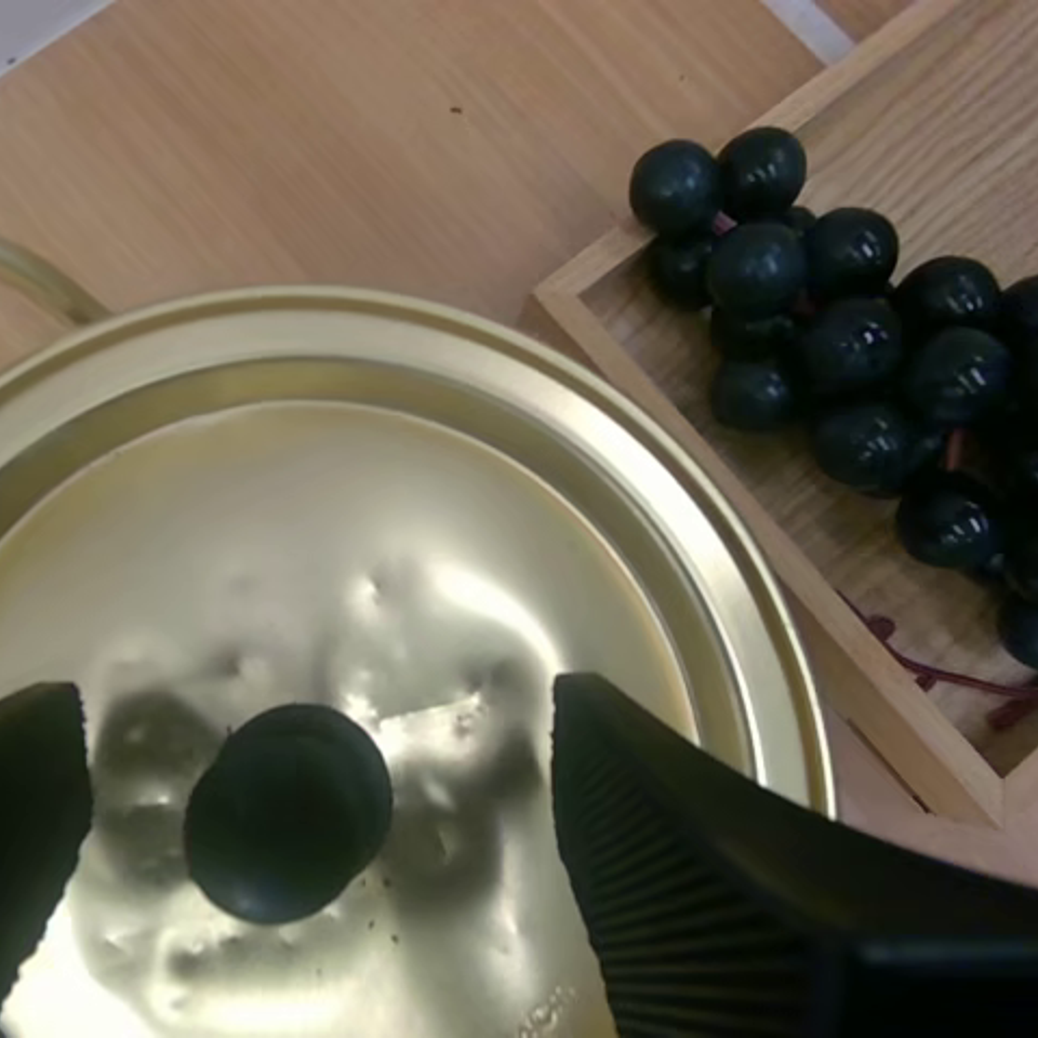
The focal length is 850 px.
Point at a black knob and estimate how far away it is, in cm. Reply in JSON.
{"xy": [286, 809], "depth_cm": 10.5}
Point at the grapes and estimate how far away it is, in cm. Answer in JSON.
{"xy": [876, 366], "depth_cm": 17.5}
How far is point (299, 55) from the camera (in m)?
0.238
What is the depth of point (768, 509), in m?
0.210
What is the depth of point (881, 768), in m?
0.208
